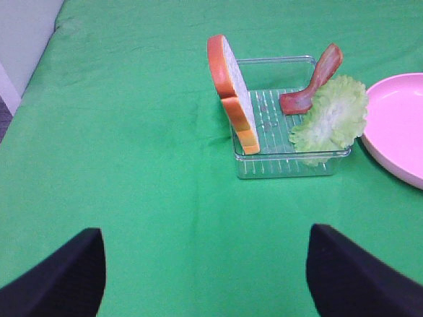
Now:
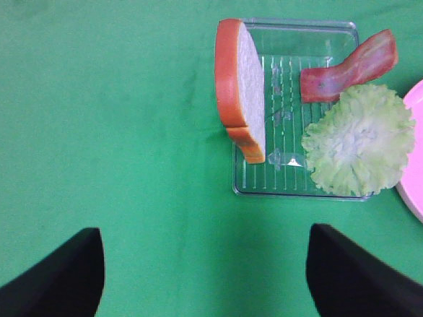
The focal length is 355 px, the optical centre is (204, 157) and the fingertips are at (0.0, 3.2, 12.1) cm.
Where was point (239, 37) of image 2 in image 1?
[223, 44]
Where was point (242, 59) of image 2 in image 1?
[227, 56]
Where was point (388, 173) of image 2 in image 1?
[356, 127]
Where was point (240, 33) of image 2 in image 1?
[224, 42]
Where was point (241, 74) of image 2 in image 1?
[228, 62]
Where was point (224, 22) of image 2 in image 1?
[212, 37]
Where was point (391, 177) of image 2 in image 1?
[359, 129]
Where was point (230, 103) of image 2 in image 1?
[223, 82]
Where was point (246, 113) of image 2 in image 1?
[235, 88]
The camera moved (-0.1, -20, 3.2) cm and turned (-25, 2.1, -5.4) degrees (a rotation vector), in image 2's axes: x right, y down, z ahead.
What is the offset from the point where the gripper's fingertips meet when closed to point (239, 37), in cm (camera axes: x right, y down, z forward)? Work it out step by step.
Same point in image 1: (223, 44)
Lens distortion: small
With the camera's turn undone = (223, 44) rotated by (25, -2.1, 5.4) degrees = (236, -167)
Disparity in y = -167 - 37 = -204 px
Pixels from centre = -167 - 157 = -324 px
Depth = (focal length * move down - pixels from centre * move ahead) / disparity = (355 * (-20) - (-324) * 3.2) / (-204) = (-7100 - (-1036.8)) / (-204) = -6063.2 / (-204) = 29.7 cm
Right of the camera = (x - centre x) * depth / focal length = (239 - 204) * 29.7 / 355 = 2.9 cm
Down from the camera = (y - centre y) * depth / focal length = (37 - 157) * 29.7 / 355 = -10.0 cm
From the fingertips = (right, down, depth) - fingertips = (2.9, -10.0, 29.7) - (0.0, 3.2, 12.1) = (2.9, -13.2, 17.6) cm
Between the fingers? no
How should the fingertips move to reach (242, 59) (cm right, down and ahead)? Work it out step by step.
Same point in image 1: (227, 56)
Lens distortion: small
With the camera's turn undone = (227, 56) rotated by (25, -2.1, 5.4) degrees = (239, -146)
Disparity in y = -146 - 59 = -205 px
Pixels from centre = -146 - 157 = -303 px
Depth = (focal length * move down - pixels from centre * move ahead) / disparity = (355 * (-20) - (-303) * 3.2) / (-205) = (-7100 - (-969.6)) / (-205) = -6130.4 / (-205) = 29.9 cm
Right of the camera = (x - centre x) * depth / focal length = (242 - 204) * 29.9 / 355 = 3.2 cm
Down from the camera = (y - centre y) * depth / focal length = (59 - 157) * 29.9 / 355 = -8.3 cm
From the fingertips = (right, down, depth) - fingertips = (3.2, -8.3, 29.9) - (0.0, 3.2, 12.1) = (3.2, -11.5, 17.8) cm
Between the fingers? no
